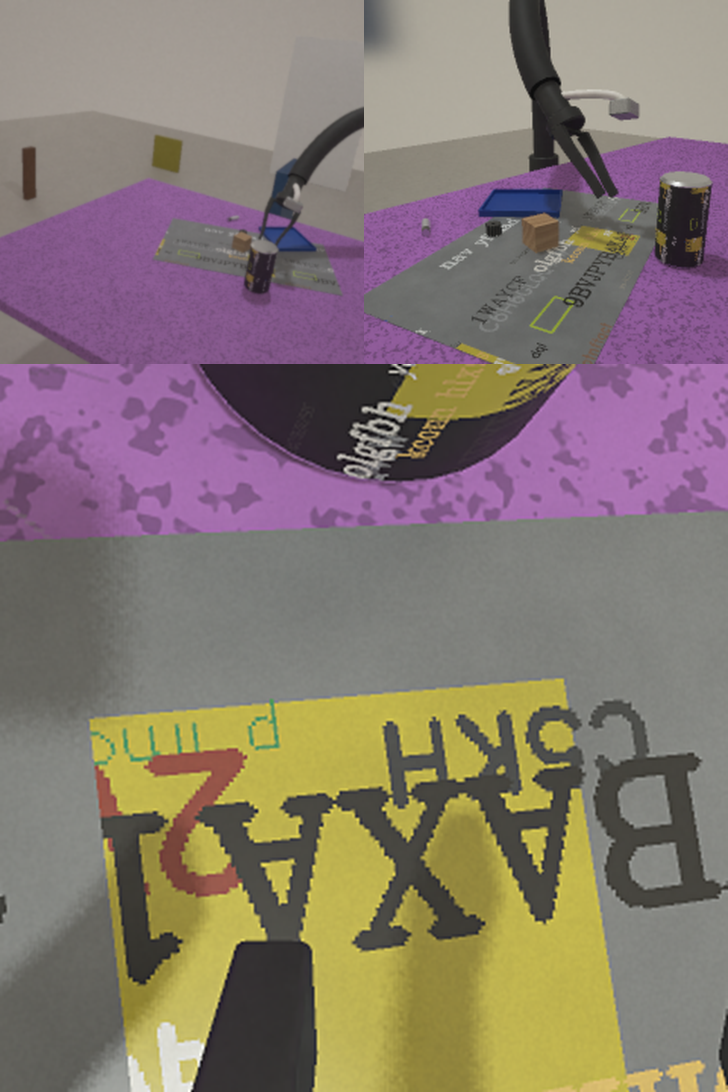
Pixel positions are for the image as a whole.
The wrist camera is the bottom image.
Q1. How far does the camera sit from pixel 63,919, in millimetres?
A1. Its depth is about 180 mm.

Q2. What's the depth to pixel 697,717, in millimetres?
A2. Close to 210 mm.

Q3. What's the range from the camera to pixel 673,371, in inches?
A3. Its depth is about 8.8 in.

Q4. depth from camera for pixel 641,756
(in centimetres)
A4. Looks like 20.6 cm.

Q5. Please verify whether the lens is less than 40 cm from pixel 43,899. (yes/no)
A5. yes

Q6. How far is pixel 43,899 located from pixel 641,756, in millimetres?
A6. I get 98 mm.

